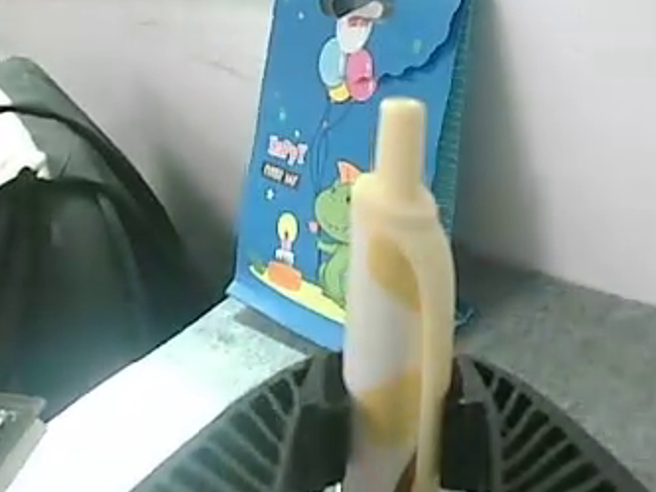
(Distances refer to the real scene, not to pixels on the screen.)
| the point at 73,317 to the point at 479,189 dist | 40.2 cm |
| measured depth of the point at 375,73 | 59.4 cm |
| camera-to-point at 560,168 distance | 56.9 cm |
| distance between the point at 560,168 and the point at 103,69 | 62.5 cm |
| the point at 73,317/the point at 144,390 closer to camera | The point at 144,390 |
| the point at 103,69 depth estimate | 102.8 cm |
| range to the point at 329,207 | 63.3 cm |
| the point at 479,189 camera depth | 64.2 cm |
